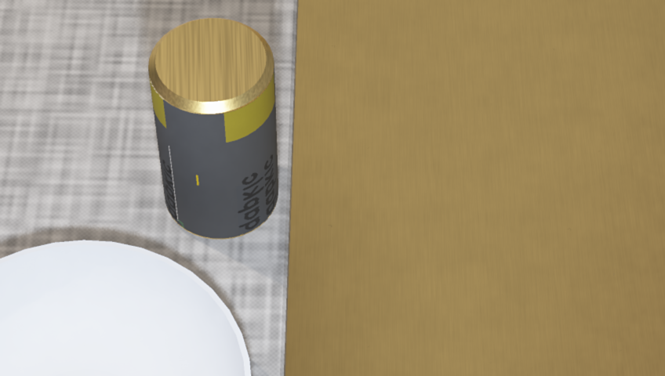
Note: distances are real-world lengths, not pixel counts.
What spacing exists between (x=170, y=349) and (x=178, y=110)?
13.2 centimetres

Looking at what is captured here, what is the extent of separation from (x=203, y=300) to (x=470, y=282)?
40.85 inches

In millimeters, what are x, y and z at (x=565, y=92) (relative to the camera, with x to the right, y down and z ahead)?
(293, -121, 2035)

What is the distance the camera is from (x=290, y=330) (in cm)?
182.5

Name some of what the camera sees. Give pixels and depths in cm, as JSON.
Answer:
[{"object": "can", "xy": [216, 126], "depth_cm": 83.9}]

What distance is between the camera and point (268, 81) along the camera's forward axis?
84.2cm

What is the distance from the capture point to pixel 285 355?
89.6 cm

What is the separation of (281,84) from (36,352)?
0.234 meters

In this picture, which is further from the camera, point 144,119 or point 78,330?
point 144,119

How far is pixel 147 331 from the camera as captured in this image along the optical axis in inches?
34.40

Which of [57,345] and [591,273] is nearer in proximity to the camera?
[57,345]

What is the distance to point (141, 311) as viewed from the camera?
87.5 cm

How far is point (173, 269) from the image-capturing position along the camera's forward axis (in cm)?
85.8

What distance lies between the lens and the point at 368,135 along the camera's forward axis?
1.992m

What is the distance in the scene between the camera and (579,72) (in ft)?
6.741

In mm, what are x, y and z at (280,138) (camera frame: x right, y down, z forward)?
(-31, -30, 970)

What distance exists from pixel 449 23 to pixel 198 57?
4.213ft
